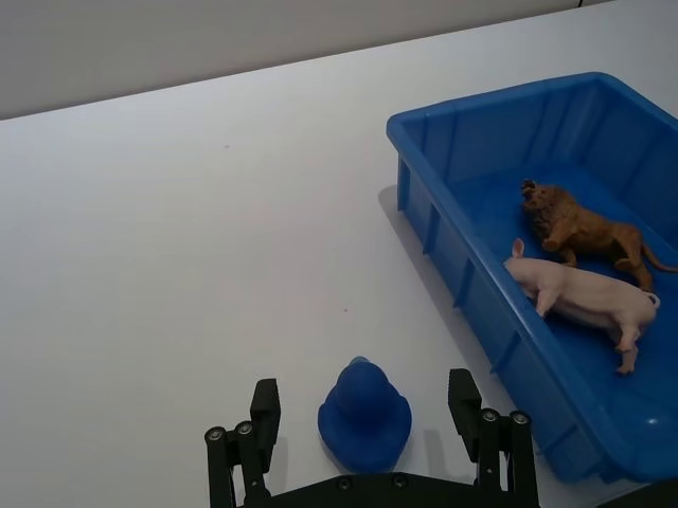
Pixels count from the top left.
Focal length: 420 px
How wide is the small blue toy, so I know how far to open the claw? I need it in meters.
Just about 0.043 metres.
Pick the farther one: the pig doll or the small blue toy.
I'd go with the pig doll.
How far apart are the small blue toy at (363, 415) and the pig doll at (596, 301) in real space, point to point? I need it in meters.
Looks like 0.145 metres.
